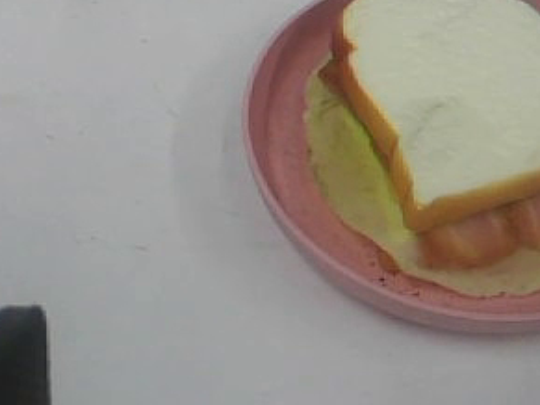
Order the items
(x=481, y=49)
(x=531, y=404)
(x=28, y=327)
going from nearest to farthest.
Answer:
1. (x=28, y=327)
2. (x=531, y=404)
3. (x=481, y=49)

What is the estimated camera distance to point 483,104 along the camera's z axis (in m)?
0.40

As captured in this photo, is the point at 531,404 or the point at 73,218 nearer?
the point at 531,404

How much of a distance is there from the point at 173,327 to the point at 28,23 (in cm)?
20.6

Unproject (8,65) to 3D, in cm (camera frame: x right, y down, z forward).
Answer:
(-13.7, -7.2, 49.1)

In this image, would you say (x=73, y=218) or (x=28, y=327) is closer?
(x=28, y=327)

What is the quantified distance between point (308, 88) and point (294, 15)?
0.04 meters

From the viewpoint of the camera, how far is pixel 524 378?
15.21 inches

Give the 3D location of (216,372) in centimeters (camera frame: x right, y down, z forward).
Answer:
(-2.2, 6.9, 39.0)

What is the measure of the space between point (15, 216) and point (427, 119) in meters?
0.19

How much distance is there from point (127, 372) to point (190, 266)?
0.05 meters

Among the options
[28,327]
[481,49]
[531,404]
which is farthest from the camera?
[481,49]

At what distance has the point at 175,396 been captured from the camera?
0.39 meters

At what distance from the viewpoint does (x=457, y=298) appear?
1.299 ft

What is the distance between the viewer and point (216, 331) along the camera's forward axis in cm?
40.1

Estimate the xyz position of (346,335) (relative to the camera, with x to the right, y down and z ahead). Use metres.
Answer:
(0.032, 0.056, 0.398)

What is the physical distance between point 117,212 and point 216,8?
0.471 feet

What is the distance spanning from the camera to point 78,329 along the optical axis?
0.40 metres

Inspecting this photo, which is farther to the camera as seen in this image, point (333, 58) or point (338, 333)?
point (333, 58)

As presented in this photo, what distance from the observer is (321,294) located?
0.41 m

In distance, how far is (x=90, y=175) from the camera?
45.0 centimetres

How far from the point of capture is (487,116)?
40.0cm
